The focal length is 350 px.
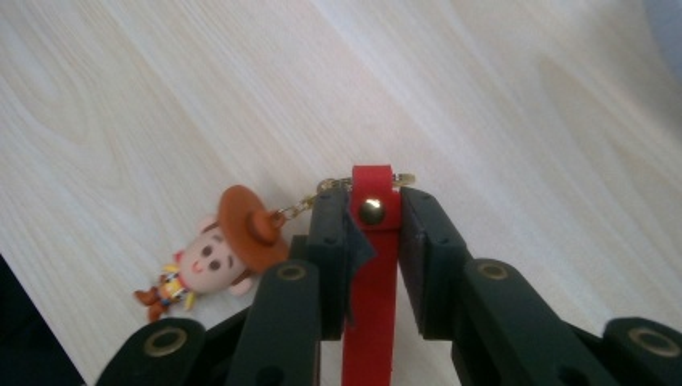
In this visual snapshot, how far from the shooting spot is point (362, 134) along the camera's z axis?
0.521 ft

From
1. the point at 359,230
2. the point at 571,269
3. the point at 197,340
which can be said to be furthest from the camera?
the point at 571,269

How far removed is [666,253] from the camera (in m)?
0.15

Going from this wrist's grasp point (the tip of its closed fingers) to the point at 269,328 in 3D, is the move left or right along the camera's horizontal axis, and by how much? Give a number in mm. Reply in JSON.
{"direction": "left", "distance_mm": 20}

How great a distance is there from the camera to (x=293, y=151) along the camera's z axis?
0.16 m

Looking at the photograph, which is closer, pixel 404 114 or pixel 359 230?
pixel 359 230

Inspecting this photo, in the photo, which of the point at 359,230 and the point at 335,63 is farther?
the point at 335,63

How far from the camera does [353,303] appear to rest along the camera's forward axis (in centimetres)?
10.1

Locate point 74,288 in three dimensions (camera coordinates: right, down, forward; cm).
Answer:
(-11.9, 4.3, 15.5)

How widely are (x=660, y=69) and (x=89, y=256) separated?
0.891ft

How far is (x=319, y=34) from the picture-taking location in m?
0.16

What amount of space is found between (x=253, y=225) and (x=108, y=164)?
0.271ft

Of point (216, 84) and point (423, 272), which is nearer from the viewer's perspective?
point (423, 272)

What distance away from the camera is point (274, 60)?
0.16 m

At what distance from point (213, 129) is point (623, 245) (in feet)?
0.62

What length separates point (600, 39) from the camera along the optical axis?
0.16 metres

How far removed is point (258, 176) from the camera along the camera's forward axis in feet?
0.52

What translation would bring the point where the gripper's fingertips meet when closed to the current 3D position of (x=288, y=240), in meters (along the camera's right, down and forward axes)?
(-0.031, 0.014, 0.041)

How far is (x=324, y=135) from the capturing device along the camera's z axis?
159 millimetres

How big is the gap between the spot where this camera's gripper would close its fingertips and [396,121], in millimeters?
63

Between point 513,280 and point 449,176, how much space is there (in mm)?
92

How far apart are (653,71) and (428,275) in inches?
6.48

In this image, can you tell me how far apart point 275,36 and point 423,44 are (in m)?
0.07

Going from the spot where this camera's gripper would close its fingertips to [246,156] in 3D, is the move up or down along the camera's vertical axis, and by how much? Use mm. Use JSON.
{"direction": "up", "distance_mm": 23}

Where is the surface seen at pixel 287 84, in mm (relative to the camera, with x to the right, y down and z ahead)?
(-25, -50, 162)

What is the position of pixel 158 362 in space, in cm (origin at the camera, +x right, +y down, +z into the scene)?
(-2.7, 2.5, 5.2)

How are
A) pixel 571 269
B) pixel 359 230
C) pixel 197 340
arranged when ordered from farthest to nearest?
pixel 571 269 > pixel 359 230 > pixel 197 340
